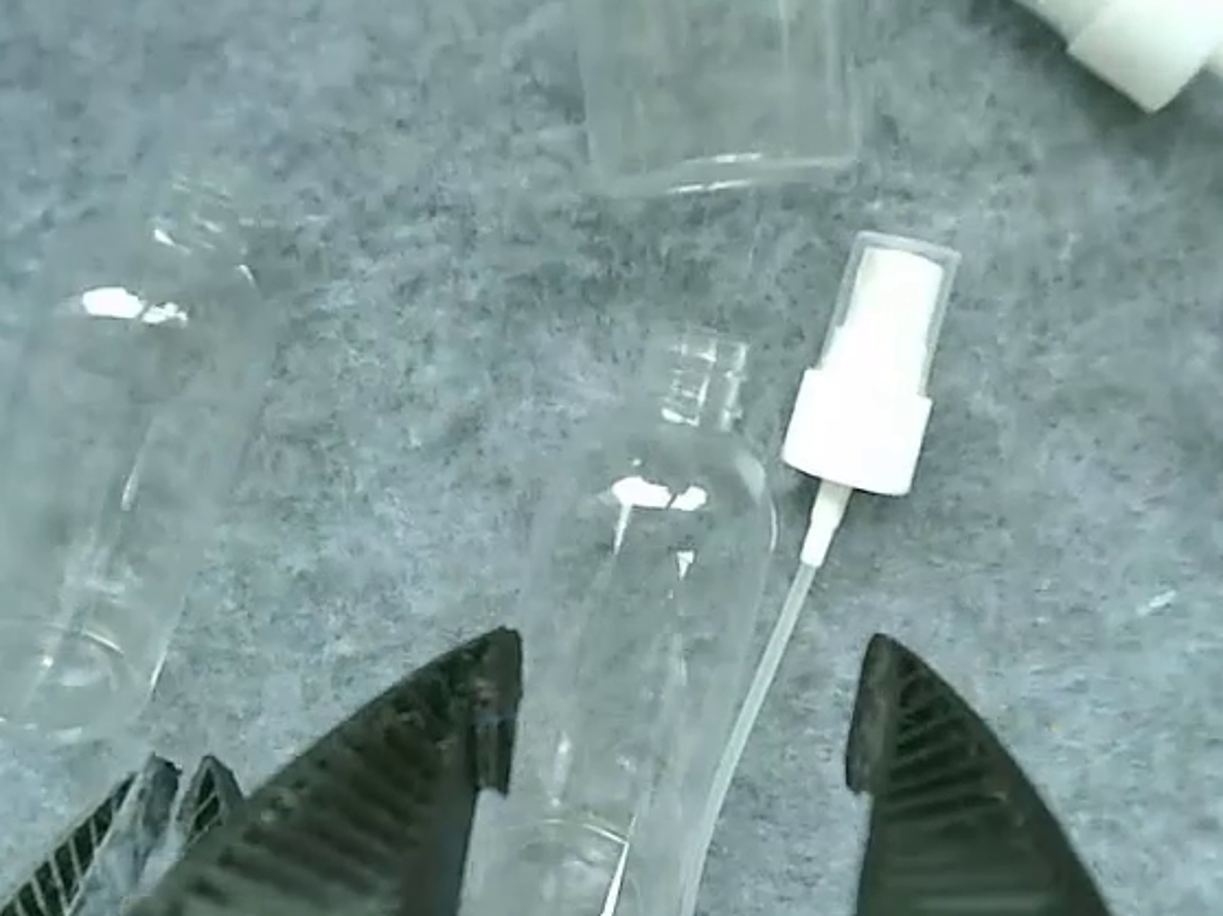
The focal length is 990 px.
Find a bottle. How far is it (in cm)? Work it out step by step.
Pixel: (656, 518)
Edges: (523, 626), (752, 666)
Size in the image = √((752 − 523)² + (666 − 626)²) = 232 px
True size ≈ 4.7 cm
Depth = focal length × true size ÷ size in the image = 990 × 4.7 ÷ 232 = 20.1 cm
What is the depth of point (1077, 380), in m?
0.172
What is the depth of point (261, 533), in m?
0.206
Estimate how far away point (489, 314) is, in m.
0.187
